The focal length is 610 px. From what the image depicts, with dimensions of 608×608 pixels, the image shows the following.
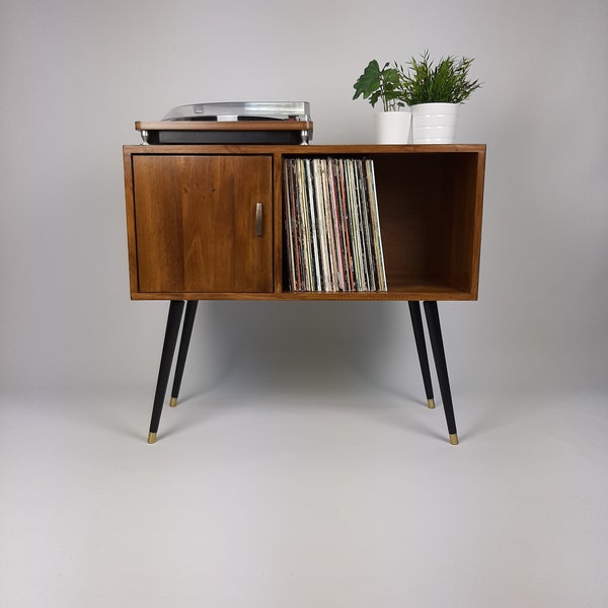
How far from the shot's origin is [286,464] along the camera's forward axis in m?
1.42

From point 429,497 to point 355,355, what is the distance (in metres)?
0.86

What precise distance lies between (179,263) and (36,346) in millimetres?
882

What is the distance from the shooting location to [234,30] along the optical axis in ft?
6.23

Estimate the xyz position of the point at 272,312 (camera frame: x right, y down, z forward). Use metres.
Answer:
(-0.11, 0.03, 2.09)

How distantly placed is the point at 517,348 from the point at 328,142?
93 cm

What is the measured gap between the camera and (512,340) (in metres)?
2.08

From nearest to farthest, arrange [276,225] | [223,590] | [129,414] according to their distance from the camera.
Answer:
[223,590]
[276,225]
[129,414]

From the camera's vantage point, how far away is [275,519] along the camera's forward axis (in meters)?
1.18

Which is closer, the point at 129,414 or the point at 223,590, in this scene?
the point at 223,590

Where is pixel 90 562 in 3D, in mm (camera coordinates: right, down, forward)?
(-362, 440, 1039)

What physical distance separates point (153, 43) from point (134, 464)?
1277 mm

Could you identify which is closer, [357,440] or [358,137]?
[357,440]

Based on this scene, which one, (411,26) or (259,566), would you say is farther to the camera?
(411,26)

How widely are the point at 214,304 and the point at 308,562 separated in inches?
45.7

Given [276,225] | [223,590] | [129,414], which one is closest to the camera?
[223,590]

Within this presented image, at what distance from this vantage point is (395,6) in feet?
6.19

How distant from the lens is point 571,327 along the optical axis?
2.07 m

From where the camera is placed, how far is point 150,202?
1.41m

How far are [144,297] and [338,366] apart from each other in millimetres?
839

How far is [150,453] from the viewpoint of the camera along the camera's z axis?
4.88ft

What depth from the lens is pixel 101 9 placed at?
1880mm

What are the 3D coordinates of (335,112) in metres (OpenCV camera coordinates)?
(0.10, -0.61, 1.94)
